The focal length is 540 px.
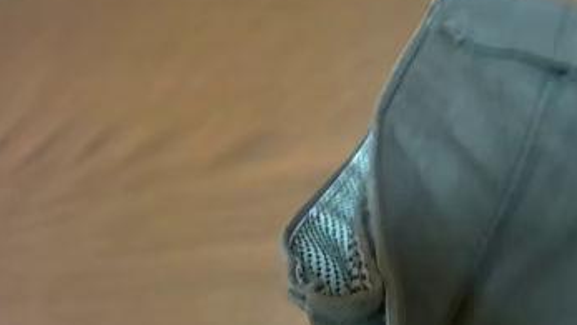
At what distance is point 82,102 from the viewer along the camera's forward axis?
282 mm

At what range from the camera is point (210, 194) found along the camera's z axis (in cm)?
24.1

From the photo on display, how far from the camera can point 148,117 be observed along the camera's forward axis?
0.264 meters

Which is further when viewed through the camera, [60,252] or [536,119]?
[60,252]

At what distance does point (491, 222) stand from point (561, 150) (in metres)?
0.037

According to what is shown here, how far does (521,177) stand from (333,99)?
8.3 cm

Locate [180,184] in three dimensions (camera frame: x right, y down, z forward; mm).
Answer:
(-47, 10, 248)

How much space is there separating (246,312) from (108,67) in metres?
0.141

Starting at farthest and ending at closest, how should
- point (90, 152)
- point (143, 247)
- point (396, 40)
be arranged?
point (90, 152) → point (143, 247) → point (396, 40)

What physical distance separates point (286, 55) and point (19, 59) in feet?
0.510

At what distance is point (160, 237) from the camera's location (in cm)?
24.7

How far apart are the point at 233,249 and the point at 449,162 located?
0.315 feet

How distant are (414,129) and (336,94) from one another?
0.123ft

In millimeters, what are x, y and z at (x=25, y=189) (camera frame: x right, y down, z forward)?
(-128, 13, 284)

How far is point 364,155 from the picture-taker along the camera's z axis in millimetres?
215

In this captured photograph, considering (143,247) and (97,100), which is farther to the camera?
(97,100)

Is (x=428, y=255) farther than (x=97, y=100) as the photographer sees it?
No

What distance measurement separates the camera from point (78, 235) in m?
0.265

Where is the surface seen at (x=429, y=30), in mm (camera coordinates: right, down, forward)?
(59, -54, 218)

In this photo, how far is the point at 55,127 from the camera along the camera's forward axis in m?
0.285

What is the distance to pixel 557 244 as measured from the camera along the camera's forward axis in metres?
0.183

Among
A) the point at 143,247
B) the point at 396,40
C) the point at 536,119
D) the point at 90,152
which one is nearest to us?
the point at 536,119

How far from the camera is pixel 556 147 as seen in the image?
7.41 inches
